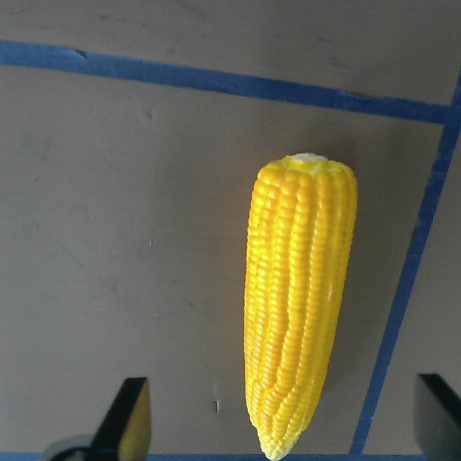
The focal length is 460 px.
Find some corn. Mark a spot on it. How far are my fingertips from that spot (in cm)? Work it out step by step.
Where the fingertips would meet: at (278, 389), depth ≈ 16.0 cm
Corn: at (305, 192), depth ≈ 20.2 cm
Forward = object depth − fingertip depth = 20.2 − 16.0 = 4.2 cm
Right of the fingertips ≈ 1.5 cm
Down from the fingertips ≈ -7.1 cm
Total distance = √(forward² + right² + down²) = √(4.2² + 1.5² + (-7.1)²) = 8.4 cm
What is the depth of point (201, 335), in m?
0.271
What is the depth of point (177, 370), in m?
0.277
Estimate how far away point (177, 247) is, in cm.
24.9
